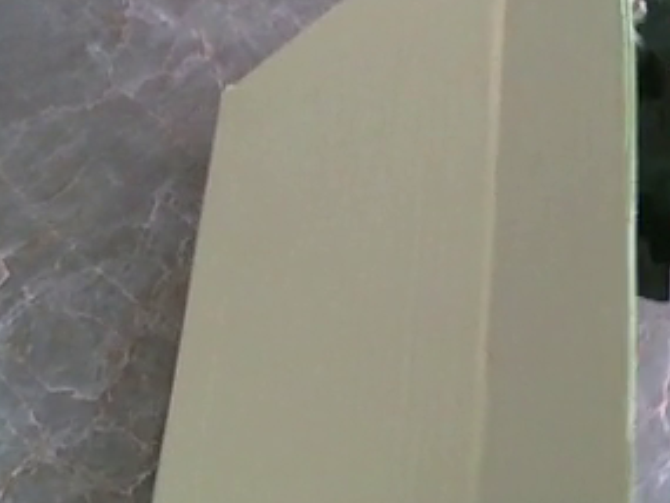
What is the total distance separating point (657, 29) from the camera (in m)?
0.17

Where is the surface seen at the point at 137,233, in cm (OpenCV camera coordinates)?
(-5.3, -0.5, 25.0)

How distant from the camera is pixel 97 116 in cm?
25.0

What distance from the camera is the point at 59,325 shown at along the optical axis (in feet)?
0.76

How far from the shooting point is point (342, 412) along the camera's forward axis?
5.89 inches

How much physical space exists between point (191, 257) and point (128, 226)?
0.02 metres

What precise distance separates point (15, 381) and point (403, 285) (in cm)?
12.1

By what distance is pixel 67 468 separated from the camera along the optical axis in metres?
0.23

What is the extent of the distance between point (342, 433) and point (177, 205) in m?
0.13

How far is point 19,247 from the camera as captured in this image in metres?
0.23

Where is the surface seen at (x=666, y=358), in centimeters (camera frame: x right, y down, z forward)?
(13.8, 4.4, 37.9)

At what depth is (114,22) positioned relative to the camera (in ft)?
0.85

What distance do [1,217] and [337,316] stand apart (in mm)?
109

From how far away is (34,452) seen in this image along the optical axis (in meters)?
0.22

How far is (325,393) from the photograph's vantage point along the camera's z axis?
156 mm

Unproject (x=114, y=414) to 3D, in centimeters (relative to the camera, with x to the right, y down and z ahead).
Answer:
(-5.5, 4.1, 23.6)
